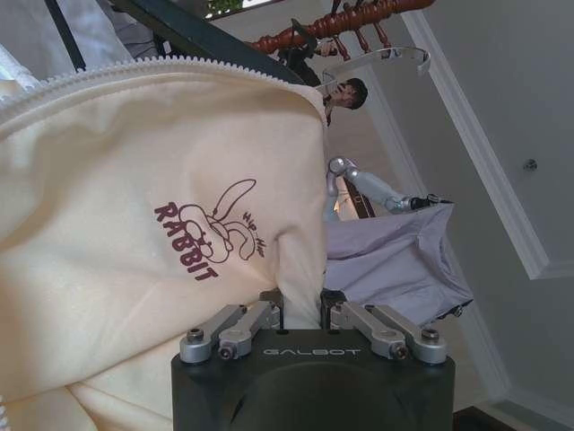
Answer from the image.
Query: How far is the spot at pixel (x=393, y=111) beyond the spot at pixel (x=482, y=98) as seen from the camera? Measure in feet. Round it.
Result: approximately 4 feet
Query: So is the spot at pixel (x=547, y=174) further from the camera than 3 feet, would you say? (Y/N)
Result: Y
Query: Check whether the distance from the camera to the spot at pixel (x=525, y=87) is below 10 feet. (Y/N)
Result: Y
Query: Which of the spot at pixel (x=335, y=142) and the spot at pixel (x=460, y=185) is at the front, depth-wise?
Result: the spot at pixel (x=460, y=185)
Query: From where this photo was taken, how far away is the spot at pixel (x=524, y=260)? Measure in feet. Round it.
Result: approximately 8 feet
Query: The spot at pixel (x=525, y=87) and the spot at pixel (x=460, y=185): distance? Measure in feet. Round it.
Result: approximately 3 feet
